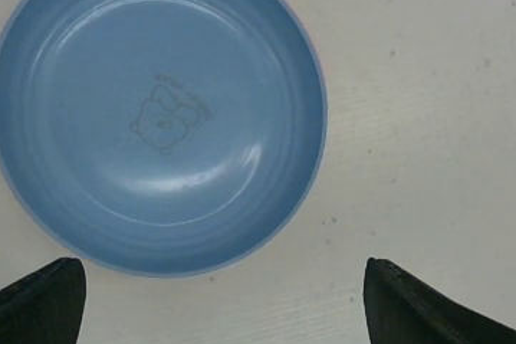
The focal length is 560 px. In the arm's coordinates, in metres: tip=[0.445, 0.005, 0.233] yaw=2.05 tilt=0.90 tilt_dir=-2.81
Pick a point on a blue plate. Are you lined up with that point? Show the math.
Blue plate: at (158, 97)
Spot straight below the gripper: (176, 236)
Error right in the picture ≈ -0.009 m
Error up in the picture ≈ 0.086 m
Picture right, in the arm's axes = (cos(yaw), sin(yaw)) = (cos(2.05), sin(2.05)) = (-0.461, 0.887)
Picture up, in the arm's axes = (-sin(yaw), cos(yaw)) = (-0.887, -0.461)
Move = error right × picture right + error up × picture up = -0.009 × (-0.461, 0.887) + 0.086 × (-0.887, -0.461) = (-0.072, -0.048) m
Target = tip + move = (0.445, 0.005) + (-0.072, -0.048) = (0.373, -0.043) m
Distance to move = √((-0.072)² + (-0.048)²) = 0.087 m
Lined up (within 0.02 m)? 0.087 ≥ 0.02, so no
